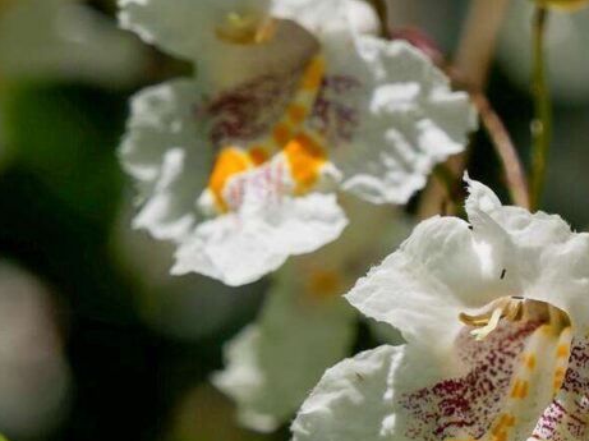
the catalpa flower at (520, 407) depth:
25.3 cm
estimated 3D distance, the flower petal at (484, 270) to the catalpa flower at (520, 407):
1.4 cm
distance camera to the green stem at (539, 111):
27.9 cm
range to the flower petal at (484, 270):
24.9 cm
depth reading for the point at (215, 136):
27.8 cm
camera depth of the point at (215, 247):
26.9 cm
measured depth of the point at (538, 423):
25.1 cm
